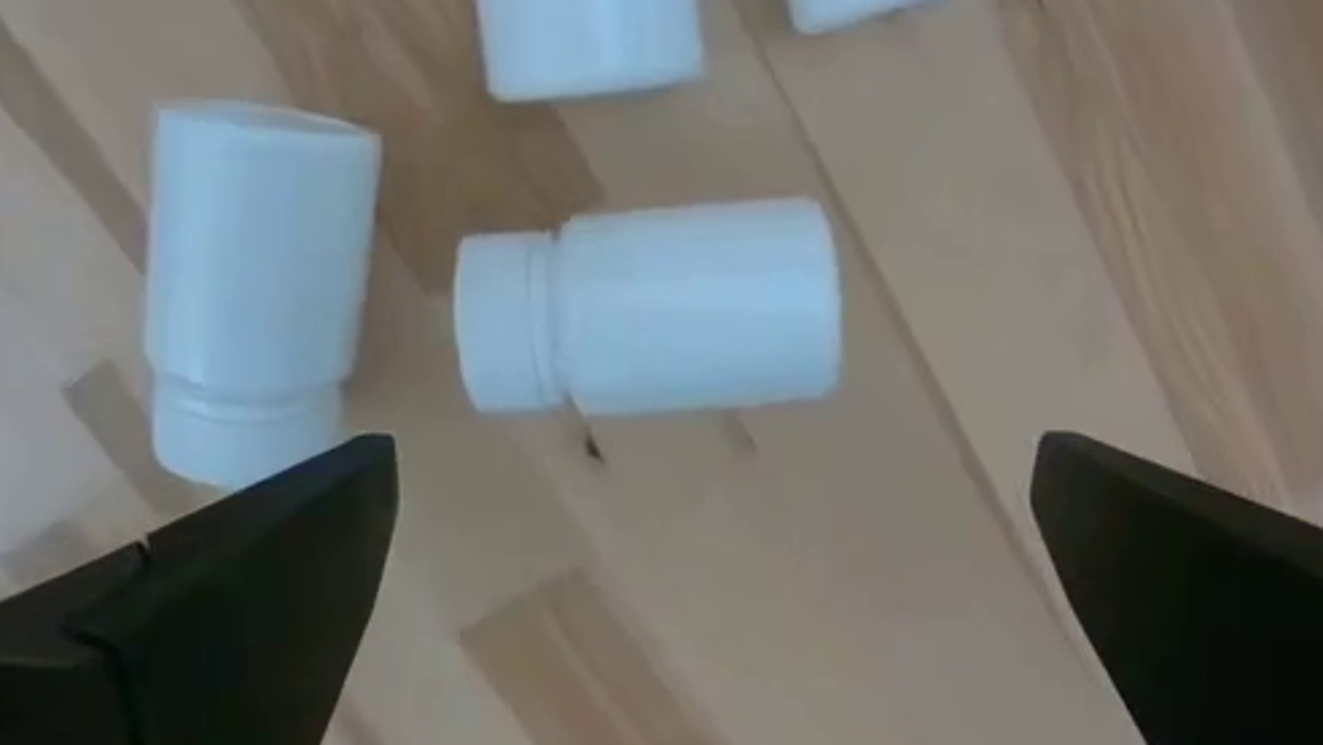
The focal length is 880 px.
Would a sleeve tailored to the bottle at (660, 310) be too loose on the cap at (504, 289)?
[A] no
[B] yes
B
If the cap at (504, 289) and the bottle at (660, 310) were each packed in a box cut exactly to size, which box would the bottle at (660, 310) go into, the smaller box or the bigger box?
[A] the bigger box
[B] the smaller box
A
